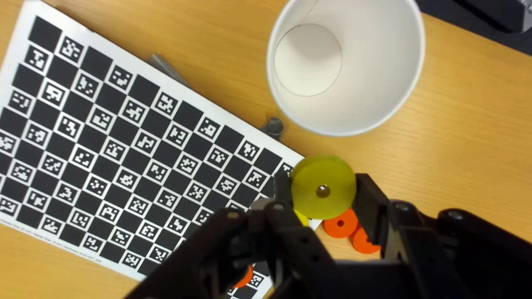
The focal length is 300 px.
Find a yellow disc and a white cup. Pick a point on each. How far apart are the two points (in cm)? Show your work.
Yellow disc: pixel (324, 181), depth ≈ 16.1 cm
White cup: pixel (346, 56), depth ≈ 26.0 cm
Gap across the image ≈ 10.4 cm
Depth gap = 26.0 − 16.1 = 9.9 cm
Straight-line distance = √(gap across the image² + depth gap²) = √(10.4² + 9.9²) = 14.4 cm
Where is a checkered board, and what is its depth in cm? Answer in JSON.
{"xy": [128, 157], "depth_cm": 26.9}
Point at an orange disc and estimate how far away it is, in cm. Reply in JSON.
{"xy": [360, 243], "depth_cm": 31.9}
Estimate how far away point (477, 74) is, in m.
0.29
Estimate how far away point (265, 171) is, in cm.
27.8
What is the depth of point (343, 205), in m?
0.17
